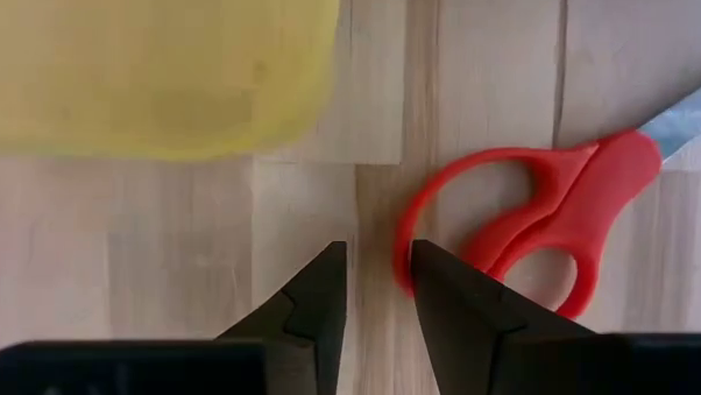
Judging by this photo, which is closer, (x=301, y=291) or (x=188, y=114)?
(x=301, y=291)

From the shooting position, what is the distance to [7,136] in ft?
0.38

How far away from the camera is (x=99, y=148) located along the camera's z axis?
0.12 metres

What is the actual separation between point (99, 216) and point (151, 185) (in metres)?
0.02

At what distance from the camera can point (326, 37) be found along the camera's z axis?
112 mm

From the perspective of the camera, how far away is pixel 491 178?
11.4 centimetres

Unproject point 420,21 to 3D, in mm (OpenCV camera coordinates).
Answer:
(21, -52, 111)

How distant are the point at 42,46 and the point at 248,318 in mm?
112

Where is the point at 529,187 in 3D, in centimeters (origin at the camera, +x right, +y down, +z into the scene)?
(5.4, -0.3, 11.3)

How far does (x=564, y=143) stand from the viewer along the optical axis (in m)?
0.11

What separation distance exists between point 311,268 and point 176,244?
5.5 cm

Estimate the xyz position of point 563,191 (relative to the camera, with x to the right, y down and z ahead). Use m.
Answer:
(0.061, -0.002, 0.108)

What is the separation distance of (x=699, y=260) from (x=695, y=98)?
0.05 metres

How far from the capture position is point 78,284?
0.388 ft

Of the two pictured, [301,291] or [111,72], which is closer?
[301,291]

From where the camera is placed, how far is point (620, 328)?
0.383ft

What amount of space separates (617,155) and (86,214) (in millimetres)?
160

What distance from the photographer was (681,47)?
0.11 metres

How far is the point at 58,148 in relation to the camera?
4.52 inches

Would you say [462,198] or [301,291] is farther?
[462,198]

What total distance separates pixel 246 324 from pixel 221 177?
6.4cm
